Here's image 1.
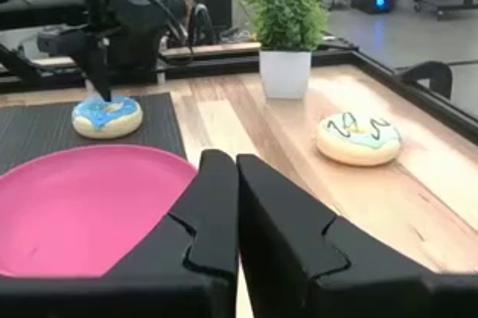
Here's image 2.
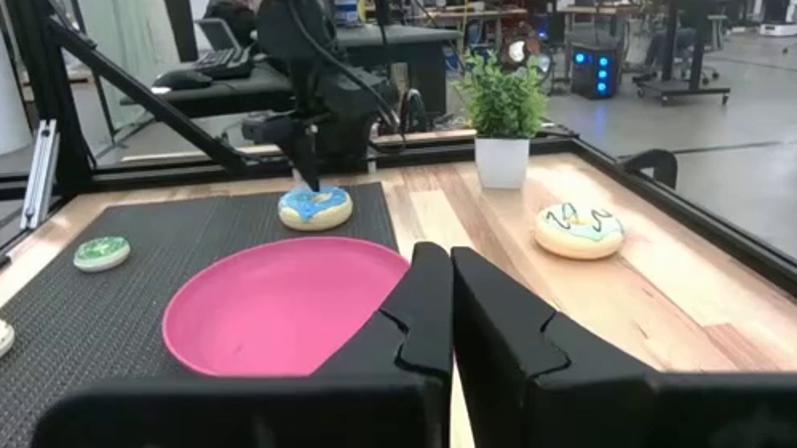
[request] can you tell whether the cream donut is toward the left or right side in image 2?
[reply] Right.
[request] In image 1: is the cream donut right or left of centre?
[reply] Right.
